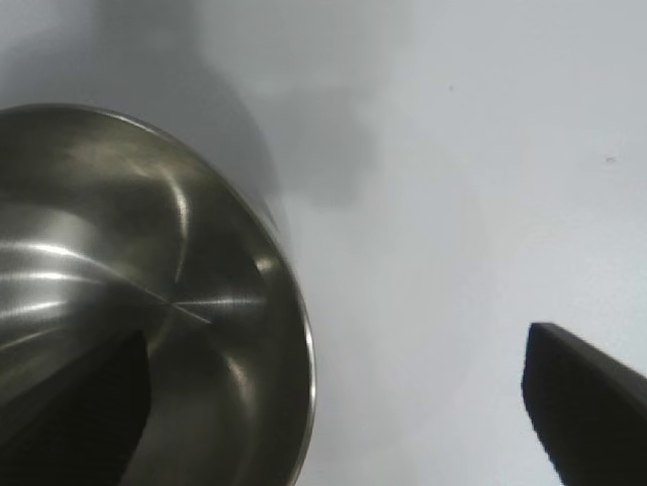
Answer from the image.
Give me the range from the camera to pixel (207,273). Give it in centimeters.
about 28.6 cm
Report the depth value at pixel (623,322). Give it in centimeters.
about 26.7 cm
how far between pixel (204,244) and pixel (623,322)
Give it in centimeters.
about 22.2 cm
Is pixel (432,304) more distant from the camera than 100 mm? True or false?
true
